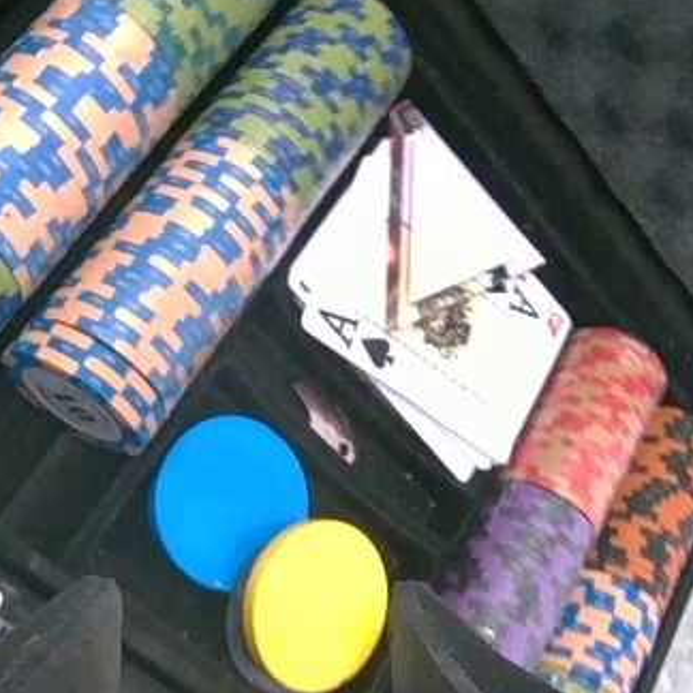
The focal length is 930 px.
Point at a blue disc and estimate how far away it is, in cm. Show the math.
Location: (227, 495)
Edge pixels: (173, 444), (268, 542)
Apparent size = sqrt((268 - 173)**2 + (542 - 444)**2) = 136 px
Real size ~ 4.0 cm
Depth = focal length * real size / apparent size = 930 * 4.0 / 136 = 27.4 cm
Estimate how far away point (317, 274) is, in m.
0.267
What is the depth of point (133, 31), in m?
0.216
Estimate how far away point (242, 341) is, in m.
0.261
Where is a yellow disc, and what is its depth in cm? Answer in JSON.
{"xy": [317, 587], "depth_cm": 26.6}
